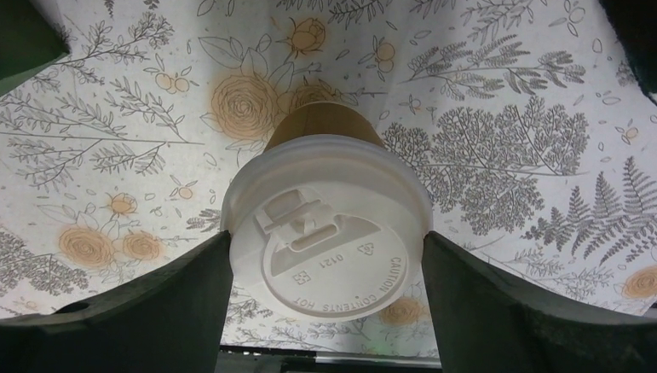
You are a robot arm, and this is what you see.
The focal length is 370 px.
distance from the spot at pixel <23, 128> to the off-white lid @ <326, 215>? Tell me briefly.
About 218 mm apart.
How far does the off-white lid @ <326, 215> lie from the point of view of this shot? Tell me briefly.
The depth is 129 mm.
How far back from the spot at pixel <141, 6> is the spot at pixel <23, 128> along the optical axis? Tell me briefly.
Around 33 mm deeper.
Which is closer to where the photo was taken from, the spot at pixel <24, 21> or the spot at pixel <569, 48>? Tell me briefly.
The spot at pixel <24, 21> is nearer the lens.
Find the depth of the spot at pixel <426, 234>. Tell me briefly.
141 mm.
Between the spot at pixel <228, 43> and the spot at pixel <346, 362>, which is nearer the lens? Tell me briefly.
Pretty sure it's the spot at pixel <228, 43>.
